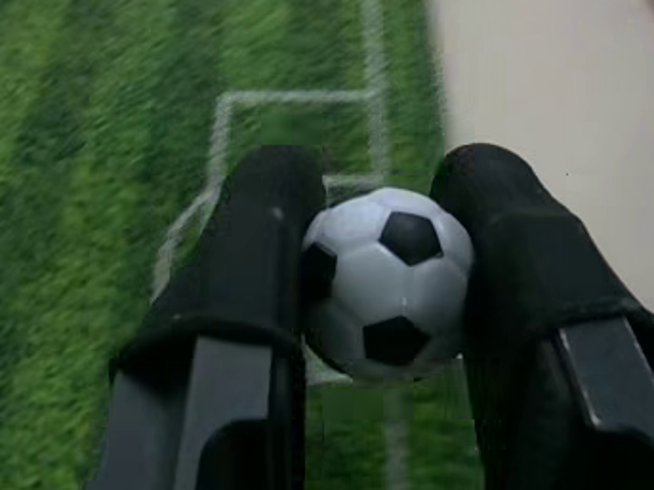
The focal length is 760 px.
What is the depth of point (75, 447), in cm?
10.5
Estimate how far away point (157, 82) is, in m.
0.153
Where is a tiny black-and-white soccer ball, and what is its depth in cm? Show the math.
Location: (388, 258)
Endpoints: (377, 378), (393, 190)
Apparent size = √((393 − 377)² + (378 − 190)²) = 189 px
True size ≈ 2.1 cm
Depth = focal length × true size ÷ apparent size = 760 × 2.1 ÷ 189 = 8.4 cm
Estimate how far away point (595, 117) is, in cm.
14.2
